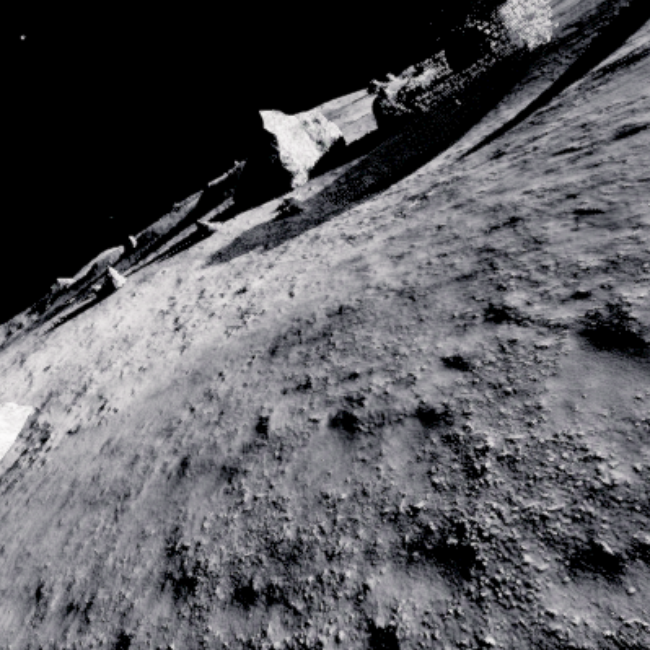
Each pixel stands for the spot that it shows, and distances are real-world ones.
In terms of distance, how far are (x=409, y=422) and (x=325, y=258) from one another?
14495 millimetres

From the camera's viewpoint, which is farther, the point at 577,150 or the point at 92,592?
the point at 577,150

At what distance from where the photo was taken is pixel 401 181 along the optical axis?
107 ft

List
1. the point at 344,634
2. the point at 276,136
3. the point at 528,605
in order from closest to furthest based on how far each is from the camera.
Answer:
1. the point at 528,605
2. the point at 344,634
3. the point at 276,136

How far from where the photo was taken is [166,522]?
9187 millimetres

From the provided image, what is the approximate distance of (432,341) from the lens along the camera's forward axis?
881 cm

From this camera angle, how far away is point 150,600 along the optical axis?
7589 millimetres

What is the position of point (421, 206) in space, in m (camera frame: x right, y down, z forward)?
(3.74, -4.61, 19.68)

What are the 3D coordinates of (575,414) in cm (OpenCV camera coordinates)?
(268, 95, 539)

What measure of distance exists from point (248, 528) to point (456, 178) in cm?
1707

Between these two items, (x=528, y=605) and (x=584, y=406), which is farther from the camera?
(x=584, y=406)

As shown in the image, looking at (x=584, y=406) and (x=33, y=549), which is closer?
(x=584, y=406)

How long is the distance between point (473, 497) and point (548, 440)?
38.9 inches

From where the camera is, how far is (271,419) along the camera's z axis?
10.1 m

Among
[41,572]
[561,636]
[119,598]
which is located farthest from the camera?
[41,572]

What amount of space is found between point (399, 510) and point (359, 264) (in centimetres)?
1132

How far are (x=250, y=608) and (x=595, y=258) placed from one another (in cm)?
671

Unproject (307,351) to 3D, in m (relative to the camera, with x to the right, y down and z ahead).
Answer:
(-0.38, 0.58, 12.16)

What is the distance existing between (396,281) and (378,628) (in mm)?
8752

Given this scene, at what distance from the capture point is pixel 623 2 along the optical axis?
106 feet

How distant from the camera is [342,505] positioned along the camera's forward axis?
6682 millimetres

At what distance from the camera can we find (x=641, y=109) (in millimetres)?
12308

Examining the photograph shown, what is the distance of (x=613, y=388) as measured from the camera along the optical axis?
5.34m
